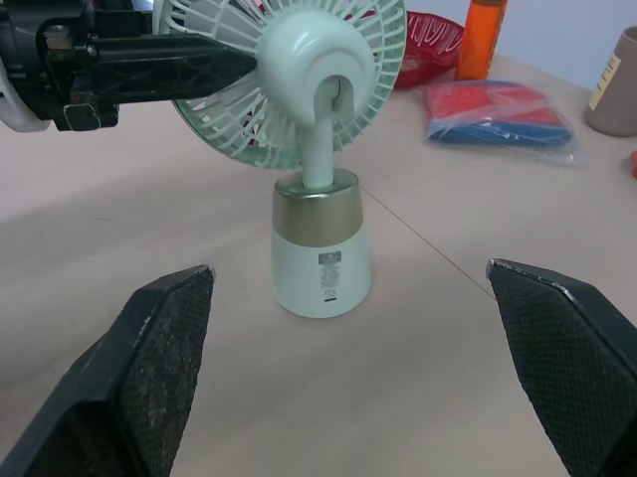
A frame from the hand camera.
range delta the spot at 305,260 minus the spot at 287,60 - 85 millimetres
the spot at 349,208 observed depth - 251 millimetres
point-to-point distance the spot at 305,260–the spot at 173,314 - 189 millimetres
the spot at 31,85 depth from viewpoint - 166 millimetres
